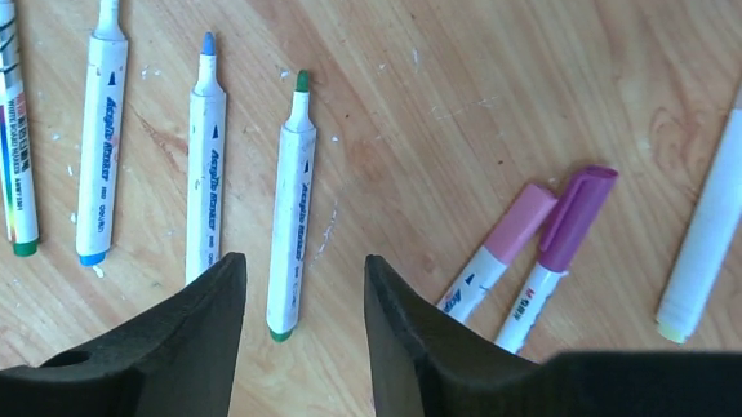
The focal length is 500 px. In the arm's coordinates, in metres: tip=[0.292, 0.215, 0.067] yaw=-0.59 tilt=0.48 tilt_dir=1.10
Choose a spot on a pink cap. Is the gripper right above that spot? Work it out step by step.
Pink cap: at (533, 204)
Spot straight below the gripper: (316, 202)
Gap right in the image ≈ 0.080 m
Gap up in the image ≈ 0.005 m
Image right, in the arm's axes = (cos(yaw), sin(yaw)) = (cos(-0.59), sin(-0.59)) = (0.831, -0.556)
Image up, in the arm's axes = (-sin(yaw), cos(yaw)) = (0.556, 0.831)
Move = gap right × image right + gap up × image up = 0.080 × (0.831, -0.556) + 0.005 × (0.556, 0.831) = (0.069, -0.040) m
Goal = tip + move = (0.292, 0.215) + (0.069, -0.040) = (0.361, 0.175) m
Distance to move = √(0.069² + (-0.040)²) = 0.080 m
Lined up (within 0.02 m)? 0.080 ≥ 0.02, so no
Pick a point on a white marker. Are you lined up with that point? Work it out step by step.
White marker: at (106, 43)
Spot straight below the gripper: (316, 202)
Gap right in the image ≈ -0.070 m
Gap up in the image ≈ 0.059 m
Image right, in the arm's axes = (cos(yaw), sin(yaw)) = (cos(-0.59), sin(-0.59)) = (0.831, -0.556)
Image up, in the arm's axes = (-sin(yaw), cos(yaw)) = (0.556, 0.831)
Move = gap right × image right + gap up × image up = -0.070 × (0.831, -0.556) + 0.059 × (0.556, 0.831) = (-0.025, 0.088) m
Goal = tip + move = (0.292, 0.215) + (-0.025, 0.088) = (0.267, 0.303) m
Distance to move = √((-0.025)² + 0.088²) = 0.091 m
Lined up (within 0.02 m)? 0.091 ≥ 0.02, so no
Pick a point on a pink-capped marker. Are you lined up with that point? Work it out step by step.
Pink-capped marker: at (571, 218)
Spot straight below the gripper: (316, 202)
Gap right in the image ≈ 0.093 m
Gap up in the image ≈ 0.001 m
Image right, in the arm's axes = (cos(yaw), sin(yaw)) = (cos(-0.59), sin(-0.59)) = (0.831, -0.556)
Image up, in the arm's axes = (-sin(yaw), cos(yaw)) = (0.556, 0.831)
Move = gap right × image right + gap up × image up = 0.093 × (0.831, -0.556) + 0.001 × (0.556, 0.831) = (0.078, -0.051) m
Goal = tip + move = (0.292, 0.215) + (0.078, -0.051) = (0.370, 0.164) m
Distance to move = √(0.078² + (-0.051)²) = 0.093 m
Lined up (within 0.02 m)? 0.093 ≥ 0.02, so no
